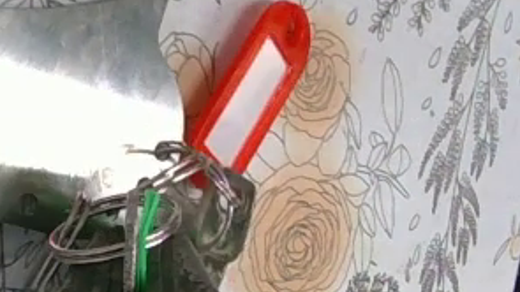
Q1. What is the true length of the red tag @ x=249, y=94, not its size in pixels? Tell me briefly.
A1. Around 41 millimeters, longest side.

